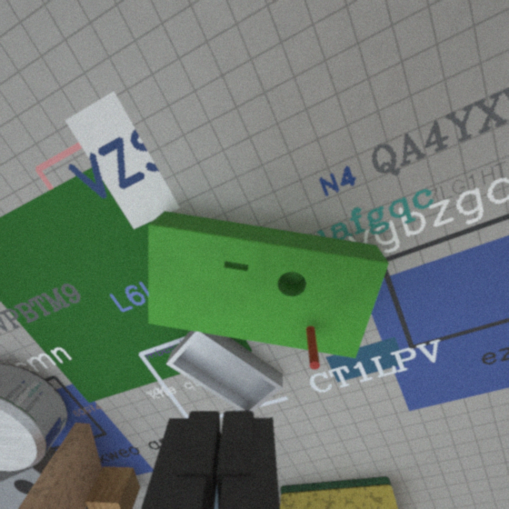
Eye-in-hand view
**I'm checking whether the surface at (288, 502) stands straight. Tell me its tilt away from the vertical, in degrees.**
0

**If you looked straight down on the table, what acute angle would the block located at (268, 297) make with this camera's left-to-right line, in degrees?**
8

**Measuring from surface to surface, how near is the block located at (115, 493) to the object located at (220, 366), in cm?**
14.1

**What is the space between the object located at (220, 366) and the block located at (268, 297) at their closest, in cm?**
0.8

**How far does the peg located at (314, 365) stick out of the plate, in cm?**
2.9

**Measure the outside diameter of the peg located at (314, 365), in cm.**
0.5

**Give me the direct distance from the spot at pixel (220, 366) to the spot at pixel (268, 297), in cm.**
8.5

